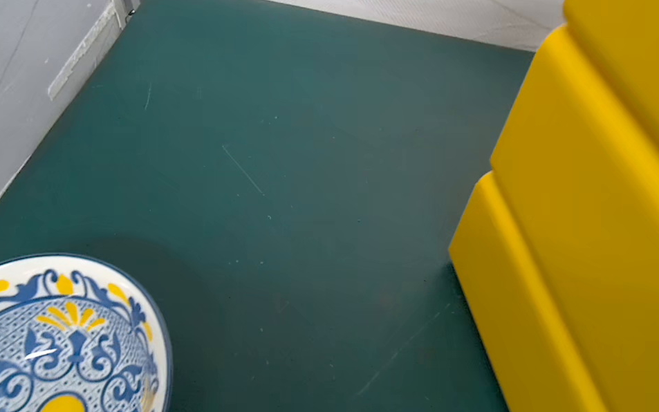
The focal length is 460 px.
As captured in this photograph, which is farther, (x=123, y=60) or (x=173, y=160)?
(x=123, y=60)

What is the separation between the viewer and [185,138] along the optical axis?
33.6 centimetres

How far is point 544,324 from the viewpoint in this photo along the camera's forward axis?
19.1 cm

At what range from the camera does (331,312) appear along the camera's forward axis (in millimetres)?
261

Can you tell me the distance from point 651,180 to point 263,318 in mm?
189

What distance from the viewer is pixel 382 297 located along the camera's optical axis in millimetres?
269

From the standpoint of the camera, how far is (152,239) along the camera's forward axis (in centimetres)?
28.3

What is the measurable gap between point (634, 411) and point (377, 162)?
215 millimetres

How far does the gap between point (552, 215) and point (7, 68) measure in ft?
1.26

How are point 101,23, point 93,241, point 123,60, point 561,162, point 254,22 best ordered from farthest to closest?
1. point 101,23
2. point 254,22
3. point 123,60
4. point 93,241
5. point 561,162

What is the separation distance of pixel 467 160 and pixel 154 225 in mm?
218

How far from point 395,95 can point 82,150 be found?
0.766 ft

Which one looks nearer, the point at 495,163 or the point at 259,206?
the point at 495,163

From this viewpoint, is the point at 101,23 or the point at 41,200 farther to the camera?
the point at 101,23

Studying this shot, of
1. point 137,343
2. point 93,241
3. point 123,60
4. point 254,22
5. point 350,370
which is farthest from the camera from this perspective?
point 254,22

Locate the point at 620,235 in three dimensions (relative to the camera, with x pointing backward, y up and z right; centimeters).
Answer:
(-15.2, -0.9, 9.5)

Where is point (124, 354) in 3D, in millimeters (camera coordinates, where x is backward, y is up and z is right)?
(-226, -70, -102)

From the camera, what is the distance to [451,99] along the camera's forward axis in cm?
37.8

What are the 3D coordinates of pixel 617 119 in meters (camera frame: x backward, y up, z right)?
(-0.154, 0.026, 0.094)

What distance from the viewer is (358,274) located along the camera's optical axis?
277 mm

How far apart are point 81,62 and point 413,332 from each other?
37.7 cm

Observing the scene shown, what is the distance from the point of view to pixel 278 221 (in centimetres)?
29.7

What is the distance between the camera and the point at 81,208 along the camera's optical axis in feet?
0.96
